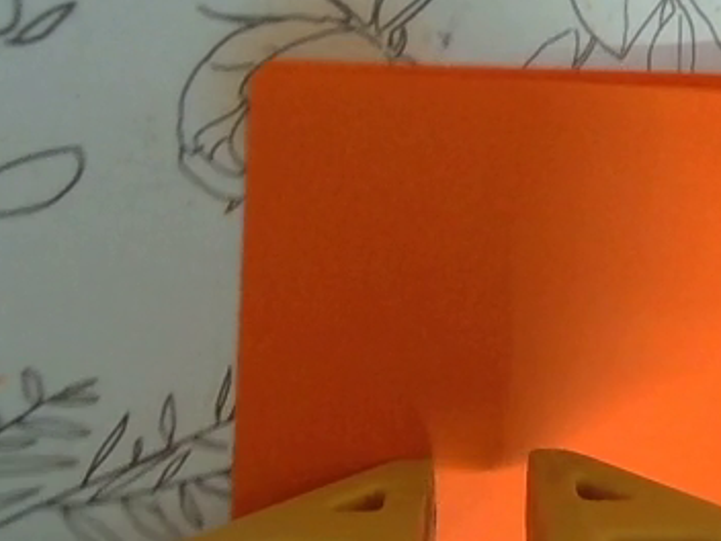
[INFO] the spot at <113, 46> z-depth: 6.1 centimetres
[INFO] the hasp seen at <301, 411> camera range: Not in frame
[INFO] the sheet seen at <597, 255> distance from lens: 8.6 centimetres
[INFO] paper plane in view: False
